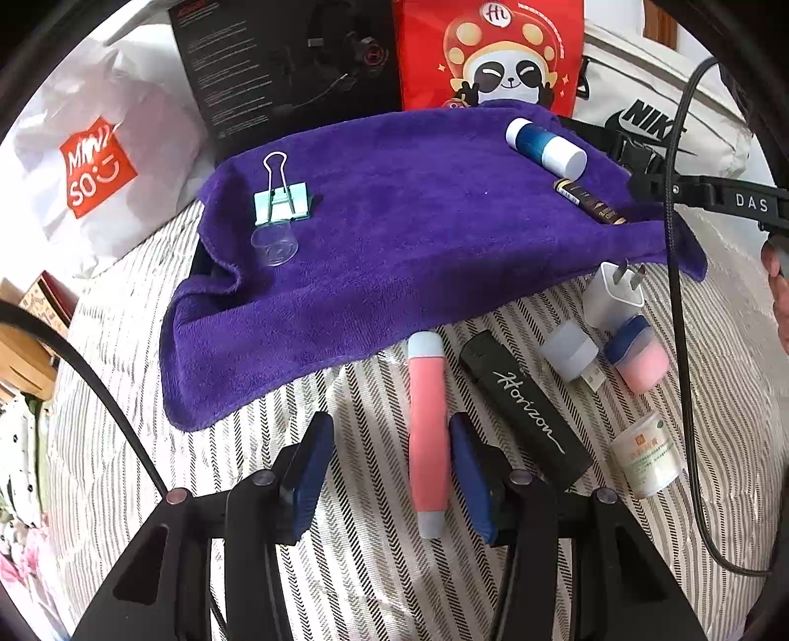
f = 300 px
I'd like to know the width of the pink tube located at (427, 423). Tell me briefly.
Answer: For the pink tube located at (427, 423), the width is 1.5cm.
Which of these two is further from the camera: the purple plush towel located at (394, 236), the black Horizon case located at (522, 409)? Answer in a sentence.
Answer: As for the purple plush towel located at (394, 236) and the black Horizon case located at (522, 409), the farther away is the purple plush towel.
How far is the black Horizon case located at (522, 409) located from the white plug located at (614, 295)? Answer in a sentence.
Answer: The distance separating the black Horizon case located at (522, 409) and the white plug located at (614, 295) is roughly 7.8cm.
